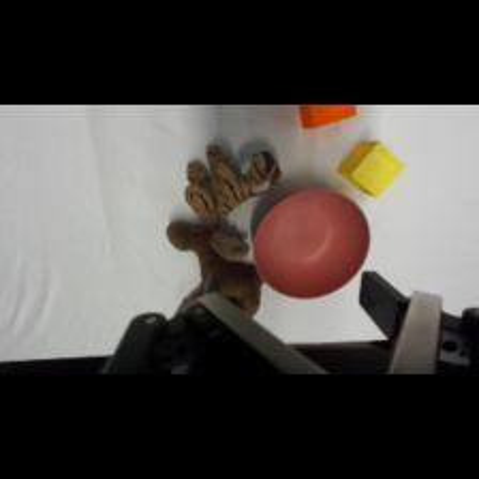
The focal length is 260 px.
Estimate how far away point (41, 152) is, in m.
0.376
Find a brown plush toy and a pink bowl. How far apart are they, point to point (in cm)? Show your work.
Brown plush toy: pixel (214, 193), depth ~ 35.4 cm
Pink bowl: pixel (311, 242), depth ~ 44.1 cm
Offset in the image plane ~ 16.9 cm
Depth offset = 44.1 - 35.4 = 8.7 cm
Straight-line distance = sqrt(offset in the image plane**2 + depth offset**2) = sqrt(16.9**2 + 8.7**2) = 19.0 cm
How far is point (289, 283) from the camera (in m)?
0.432
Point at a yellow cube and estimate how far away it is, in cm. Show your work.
Pixel: (371, 167)
Opposite edges: (354, 153), (389, 184)
Apparent size = sqrt((389 - 354)**2 + (184 - 153)**2) = 47 px
True size ~ 6.7 cm
Distance from the camera = focal length * true size / apparent size = 260 * 6.7 / 47 = 37.1 cm
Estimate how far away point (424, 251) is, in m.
0.466
